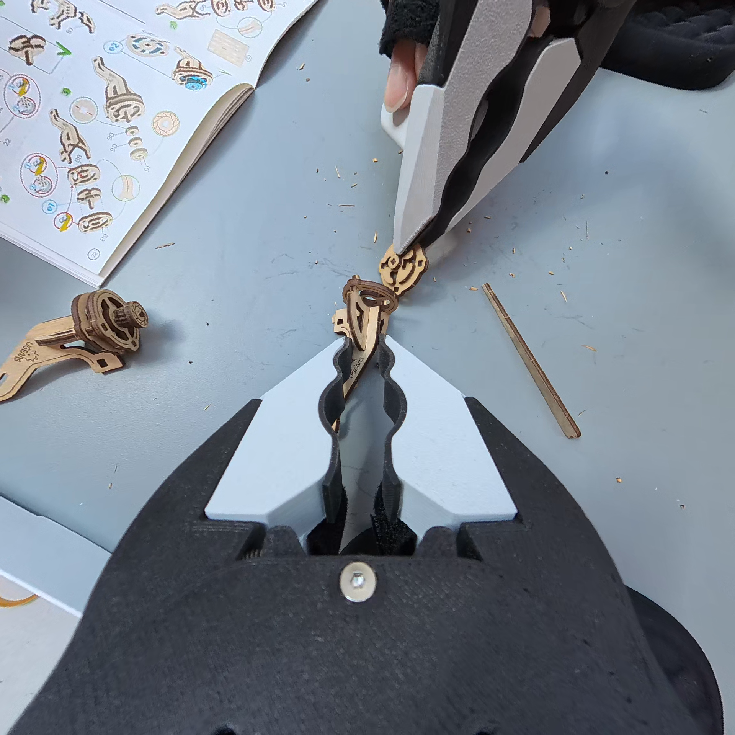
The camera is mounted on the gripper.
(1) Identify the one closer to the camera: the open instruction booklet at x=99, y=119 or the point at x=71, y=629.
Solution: The point at x=71, y=629
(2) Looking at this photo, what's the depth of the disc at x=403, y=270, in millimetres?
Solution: 161 mm
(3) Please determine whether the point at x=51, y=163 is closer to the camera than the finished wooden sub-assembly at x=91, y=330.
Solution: No
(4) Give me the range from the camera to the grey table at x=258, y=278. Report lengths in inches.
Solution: 6.7 in
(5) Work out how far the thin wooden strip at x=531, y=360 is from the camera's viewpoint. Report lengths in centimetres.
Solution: 16.8 cm
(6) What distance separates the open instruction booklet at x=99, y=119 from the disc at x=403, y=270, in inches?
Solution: 7.3 in
